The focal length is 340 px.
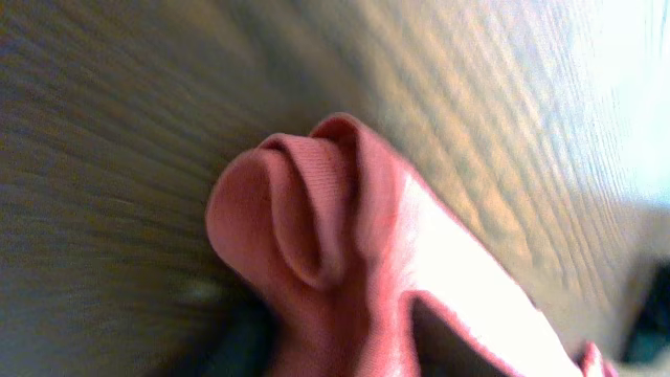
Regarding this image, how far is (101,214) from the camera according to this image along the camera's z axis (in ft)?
0.223

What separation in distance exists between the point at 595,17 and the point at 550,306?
0.221m

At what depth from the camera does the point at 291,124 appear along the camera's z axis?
0.090 m

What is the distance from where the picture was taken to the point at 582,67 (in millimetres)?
203

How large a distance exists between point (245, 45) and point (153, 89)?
0.89 inches

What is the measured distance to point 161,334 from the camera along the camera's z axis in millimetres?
82

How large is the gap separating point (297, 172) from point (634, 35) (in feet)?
1.001

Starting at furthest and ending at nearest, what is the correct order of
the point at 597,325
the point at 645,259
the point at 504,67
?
1. the point at 645,259
2. the point at 597,325
3. the point at 504,67

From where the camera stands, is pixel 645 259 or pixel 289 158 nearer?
pixel 289 158

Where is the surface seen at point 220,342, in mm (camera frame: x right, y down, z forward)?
(-22, 29, 64)

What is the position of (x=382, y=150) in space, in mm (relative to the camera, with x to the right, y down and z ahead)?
(14, -12, 103)

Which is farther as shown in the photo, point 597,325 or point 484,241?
point 597,325

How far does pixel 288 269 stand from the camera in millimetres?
83

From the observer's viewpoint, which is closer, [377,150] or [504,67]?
[377,150]

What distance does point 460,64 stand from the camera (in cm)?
12.8

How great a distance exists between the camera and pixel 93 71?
0.062 meters

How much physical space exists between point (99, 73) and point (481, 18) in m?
0.127

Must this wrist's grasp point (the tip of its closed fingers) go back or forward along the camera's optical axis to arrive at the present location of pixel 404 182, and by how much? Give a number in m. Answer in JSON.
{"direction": "forward", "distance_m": 0.018}

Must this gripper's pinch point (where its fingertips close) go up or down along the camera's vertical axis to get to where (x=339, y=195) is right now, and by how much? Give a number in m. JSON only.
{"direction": "up", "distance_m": 0.032}

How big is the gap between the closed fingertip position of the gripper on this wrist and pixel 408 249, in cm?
3.2

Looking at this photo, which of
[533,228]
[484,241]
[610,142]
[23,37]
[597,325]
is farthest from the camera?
[597,325]

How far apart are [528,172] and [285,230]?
16.3cm

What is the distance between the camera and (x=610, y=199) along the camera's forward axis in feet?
1.076

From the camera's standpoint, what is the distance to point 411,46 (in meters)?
0.110

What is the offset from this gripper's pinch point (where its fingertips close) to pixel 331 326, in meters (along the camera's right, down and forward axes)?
(-0.001, 0.000, -0.012)

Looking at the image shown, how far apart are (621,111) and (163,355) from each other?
0.353 metres

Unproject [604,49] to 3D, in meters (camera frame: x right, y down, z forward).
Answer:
(0.174, -0.090, 0.219)
